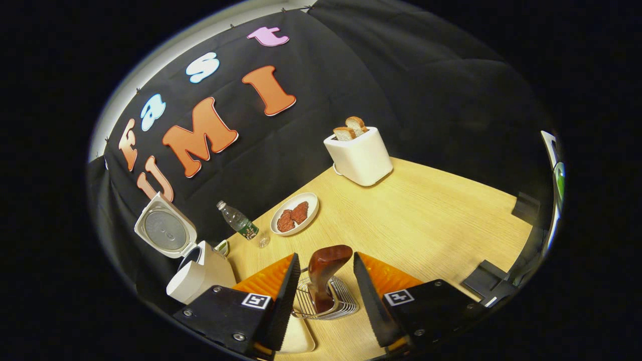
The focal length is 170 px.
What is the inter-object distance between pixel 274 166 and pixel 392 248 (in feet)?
2.088

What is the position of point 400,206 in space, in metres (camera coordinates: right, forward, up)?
(0.175, 0.330, -0.058)

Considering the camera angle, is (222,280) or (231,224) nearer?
(222,280)

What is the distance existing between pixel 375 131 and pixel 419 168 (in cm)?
16.9

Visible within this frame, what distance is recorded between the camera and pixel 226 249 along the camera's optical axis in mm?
572

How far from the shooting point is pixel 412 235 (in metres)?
0.254

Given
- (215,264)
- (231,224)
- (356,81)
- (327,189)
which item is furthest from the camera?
(356,81)

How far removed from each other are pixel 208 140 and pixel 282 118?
0.371 metres

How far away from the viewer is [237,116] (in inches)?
23.58

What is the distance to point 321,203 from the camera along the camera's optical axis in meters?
0.529

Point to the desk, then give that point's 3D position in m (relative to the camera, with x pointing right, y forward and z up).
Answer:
(426, 220), at (0.200, 0.259, -0.081)

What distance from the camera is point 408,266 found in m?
0.206

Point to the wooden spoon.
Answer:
[326, 274]

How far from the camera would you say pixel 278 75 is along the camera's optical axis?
0.579m

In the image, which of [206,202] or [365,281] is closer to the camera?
[365,281]

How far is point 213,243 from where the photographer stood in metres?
0.768

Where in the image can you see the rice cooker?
(201, 274)

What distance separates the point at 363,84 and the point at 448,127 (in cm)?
49.5

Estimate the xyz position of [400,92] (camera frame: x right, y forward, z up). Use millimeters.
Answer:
(381, 598, 508)

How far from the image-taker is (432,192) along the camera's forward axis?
11.88 inches

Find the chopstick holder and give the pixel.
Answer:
[326,304]
